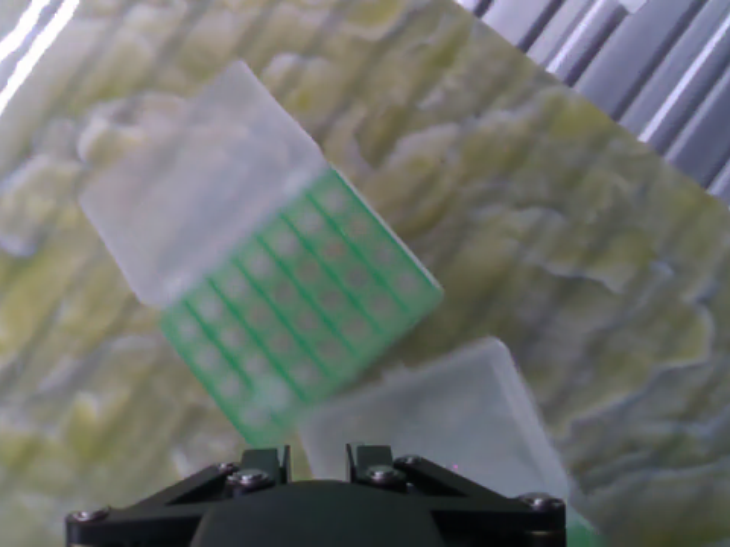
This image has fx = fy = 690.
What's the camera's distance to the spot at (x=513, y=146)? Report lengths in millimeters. 484
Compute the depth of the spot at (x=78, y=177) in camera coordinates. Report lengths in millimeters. 472
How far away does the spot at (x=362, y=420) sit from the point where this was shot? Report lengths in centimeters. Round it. 48
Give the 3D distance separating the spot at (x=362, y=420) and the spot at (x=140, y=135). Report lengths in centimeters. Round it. 25
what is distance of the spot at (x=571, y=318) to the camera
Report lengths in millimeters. 489
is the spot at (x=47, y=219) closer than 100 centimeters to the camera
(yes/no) Yes.
